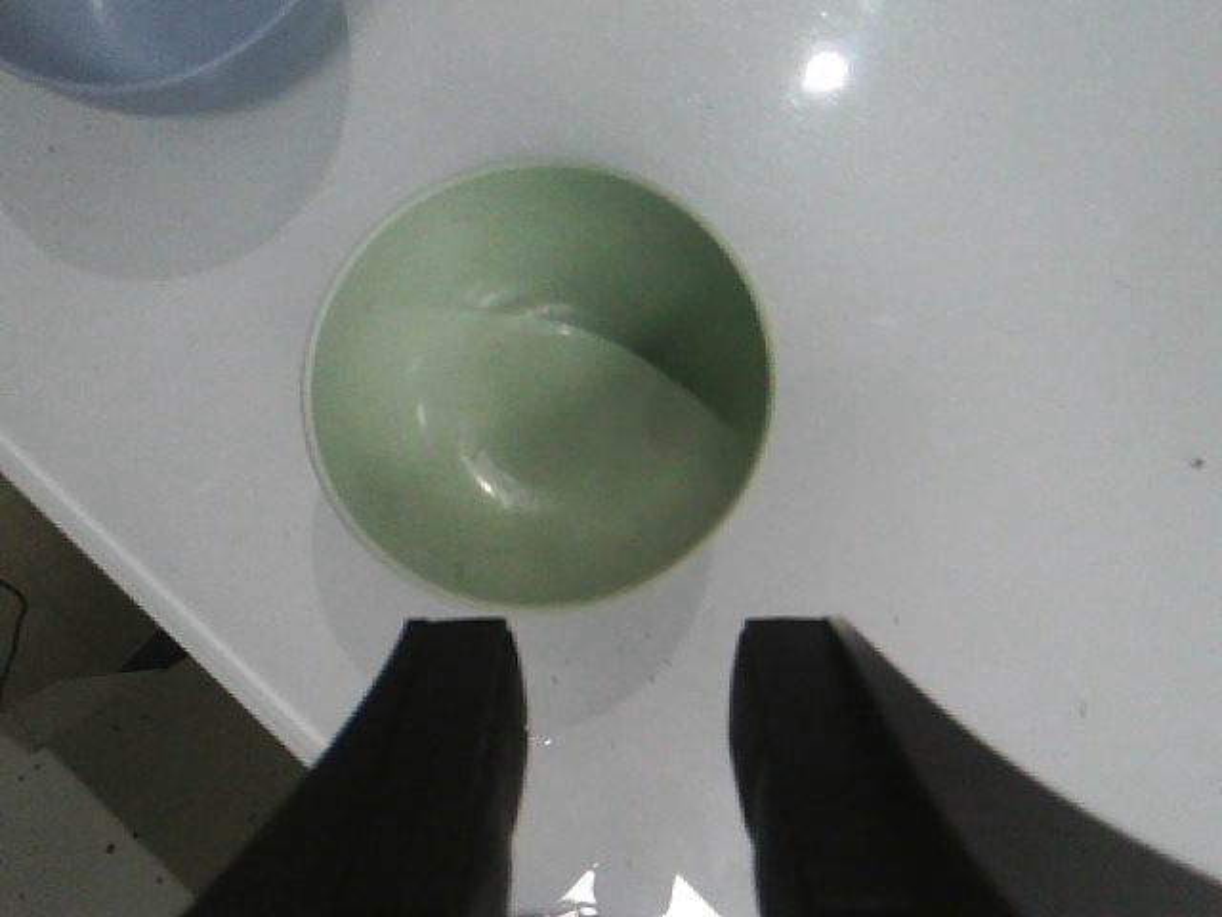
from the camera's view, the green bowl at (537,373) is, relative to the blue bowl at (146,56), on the right.
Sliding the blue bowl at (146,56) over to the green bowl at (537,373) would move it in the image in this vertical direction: down.
